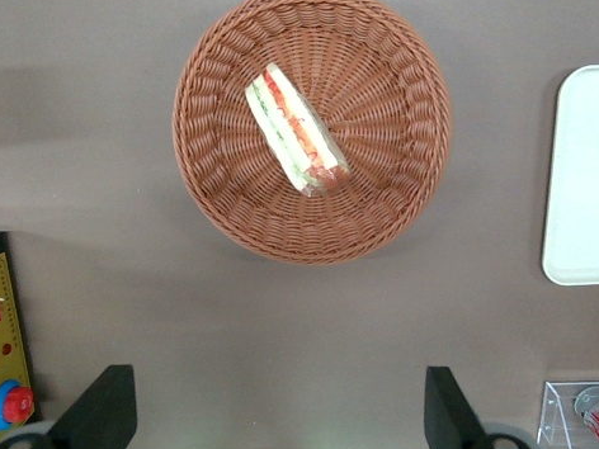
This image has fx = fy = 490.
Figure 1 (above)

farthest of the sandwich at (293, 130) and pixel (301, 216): Pixel (301, 216).
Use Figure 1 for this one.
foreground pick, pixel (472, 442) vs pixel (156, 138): Pixel (472, 442).
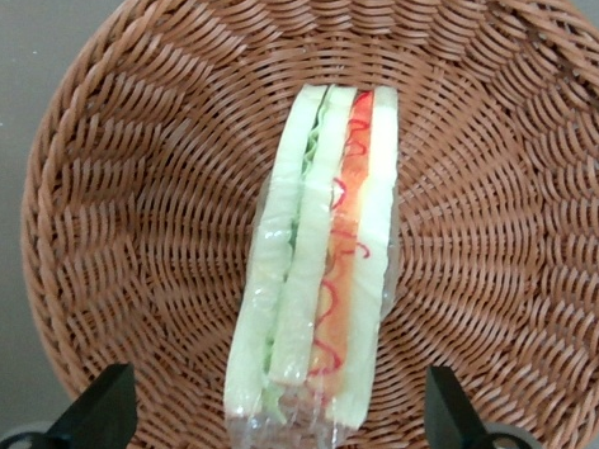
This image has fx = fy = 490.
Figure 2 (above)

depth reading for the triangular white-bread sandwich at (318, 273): 17.6 cm.
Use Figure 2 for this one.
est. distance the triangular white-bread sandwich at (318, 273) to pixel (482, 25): 13.3 cm.
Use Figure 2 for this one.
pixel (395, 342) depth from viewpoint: 27.2 cm.
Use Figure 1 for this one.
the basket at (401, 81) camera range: 53.2 cm.
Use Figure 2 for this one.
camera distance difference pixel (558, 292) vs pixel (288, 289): 7.8 cm.
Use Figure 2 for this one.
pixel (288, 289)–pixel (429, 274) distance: 11.5 cm.
